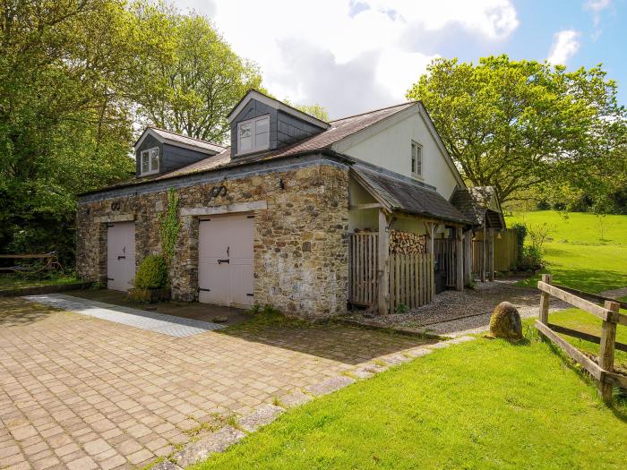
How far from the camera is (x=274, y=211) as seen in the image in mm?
8891

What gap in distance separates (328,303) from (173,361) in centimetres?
366

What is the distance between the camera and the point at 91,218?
15.3 metres

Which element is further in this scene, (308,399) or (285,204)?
(285,204)

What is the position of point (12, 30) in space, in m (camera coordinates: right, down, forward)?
(-14.09, -9.55, 16.27)

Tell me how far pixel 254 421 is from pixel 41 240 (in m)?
19.3

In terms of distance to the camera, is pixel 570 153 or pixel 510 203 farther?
pixel 510 203

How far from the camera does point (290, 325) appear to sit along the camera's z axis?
26.2 ft

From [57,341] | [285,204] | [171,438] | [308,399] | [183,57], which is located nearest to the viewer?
[171,438]

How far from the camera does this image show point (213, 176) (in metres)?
10.4

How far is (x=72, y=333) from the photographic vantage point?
24.3 feet

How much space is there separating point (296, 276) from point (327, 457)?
18.2 ft

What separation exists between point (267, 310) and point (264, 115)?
5850 mm

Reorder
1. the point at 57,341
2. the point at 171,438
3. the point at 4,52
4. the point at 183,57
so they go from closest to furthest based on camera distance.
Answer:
the point at 171,438, the point at 57,341, the point at 4,52, the point at 183,57

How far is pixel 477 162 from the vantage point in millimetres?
20781

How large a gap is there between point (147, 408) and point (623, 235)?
1843 inches

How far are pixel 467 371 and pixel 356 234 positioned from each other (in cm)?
464

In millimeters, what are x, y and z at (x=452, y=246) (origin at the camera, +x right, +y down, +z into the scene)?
(5362, 448, 13391)

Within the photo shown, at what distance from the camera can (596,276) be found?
18.0 meters

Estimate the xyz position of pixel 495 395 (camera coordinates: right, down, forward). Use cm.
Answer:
(219, 193, 418)

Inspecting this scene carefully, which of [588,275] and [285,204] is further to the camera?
[588,275]

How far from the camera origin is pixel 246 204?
31.0 feet

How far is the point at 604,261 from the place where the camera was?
23.6 meters
